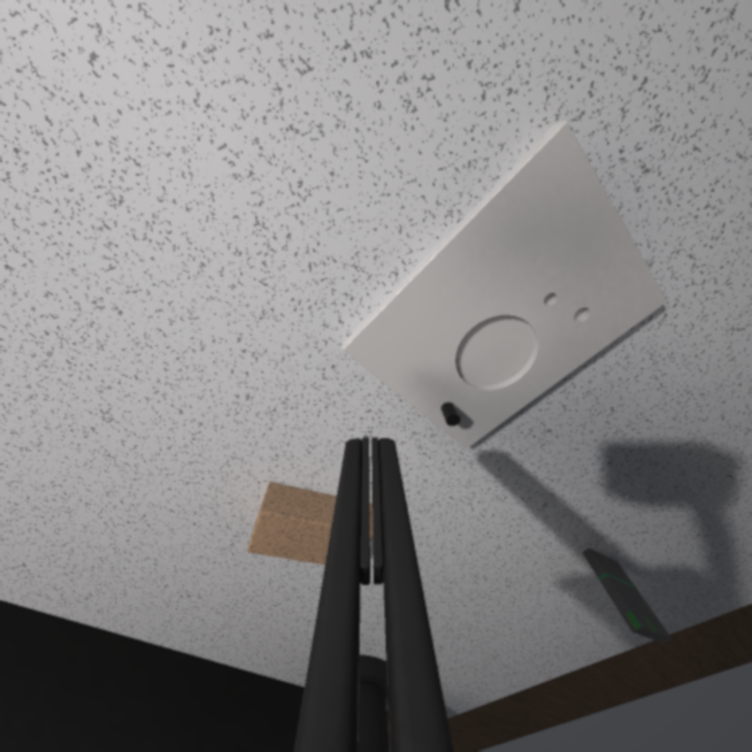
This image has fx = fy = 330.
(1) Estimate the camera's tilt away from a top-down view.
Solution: 30 deg
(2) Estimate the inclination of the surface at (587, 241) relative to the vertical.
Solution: 90 deg
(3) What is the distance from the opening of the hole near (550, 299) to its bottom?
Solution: 4 mm
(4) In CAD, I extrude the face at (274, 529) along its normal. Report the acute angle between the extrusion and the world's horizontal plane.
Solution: 90 deg
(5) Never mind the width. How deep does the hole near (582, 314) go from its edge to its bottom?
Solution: 4 mm
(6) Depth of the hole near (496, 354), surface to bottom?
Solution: 4 mm
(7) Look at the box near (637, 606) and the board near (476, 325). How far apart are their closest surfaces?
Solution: 172 mm
